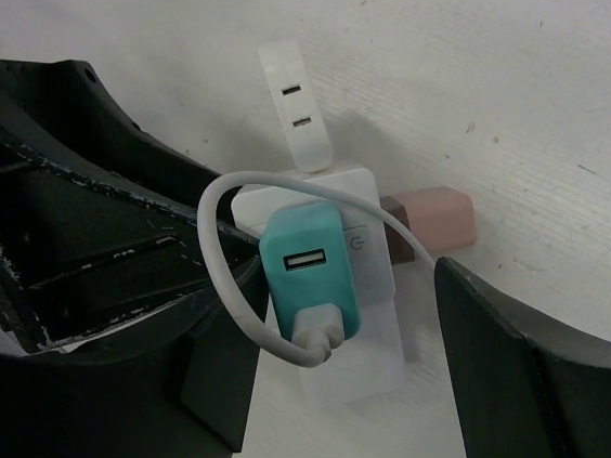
[request] Compared with the gripper, is the pinkish block @ x=438, y=219 farther left? Reply YES or NO.
[reply] NO
[request] The teal plug @ x=313, y=269 stays where it is. Does the pinkish block @ x=438, y=219 need to be moved left or right to reach it?
[reply] Left
[request] Does moving the pinkish block @ x=438, y=219 to where the teal plug @ x=313, y=269 is mean moving it farther from the camera or closer to the camera?
[reply] Closer
